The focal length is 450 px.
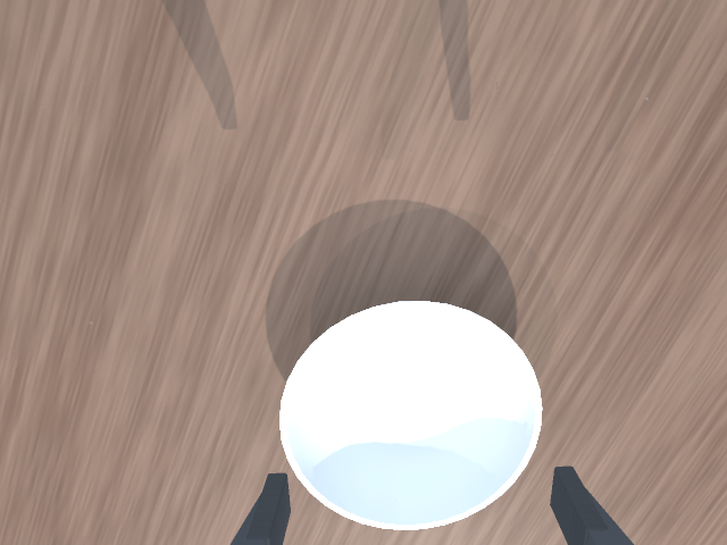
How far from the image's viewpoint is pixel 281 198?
19.2 cm

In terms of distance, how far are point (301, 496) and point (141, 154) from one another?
179mm

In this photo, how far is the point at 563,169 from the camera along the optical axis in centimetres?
18.6

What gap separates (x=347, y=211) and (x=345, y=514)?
0.449 ft

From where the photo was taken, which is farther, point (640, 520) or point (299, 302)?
point (640, 520)

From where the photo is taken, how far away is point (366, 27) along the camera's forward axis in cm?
17.3

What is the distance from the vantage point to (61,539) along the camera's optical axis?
0.24 metres

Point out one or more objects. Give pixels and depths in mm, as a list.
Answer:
- bowl (410, 414): 215 mm

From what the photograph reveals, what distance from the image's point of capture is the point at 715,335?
205 mm

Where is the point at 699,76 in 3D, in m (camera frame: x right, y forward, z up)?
(0.137, 0.174, 0.080)

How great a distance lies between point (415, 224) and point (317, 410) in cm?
9.6

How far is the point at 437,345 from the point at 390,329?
2.4cm

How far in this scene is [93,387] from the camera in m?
0.22

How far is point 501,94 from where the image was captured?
0.585 feet

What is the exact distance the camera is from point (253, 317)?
20.7 centimetres

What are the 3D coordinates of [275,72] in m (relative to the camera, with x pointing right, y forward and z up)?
(-0.034, 0.179, 0.079)

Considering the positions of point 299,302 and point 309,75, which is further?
point 299,302
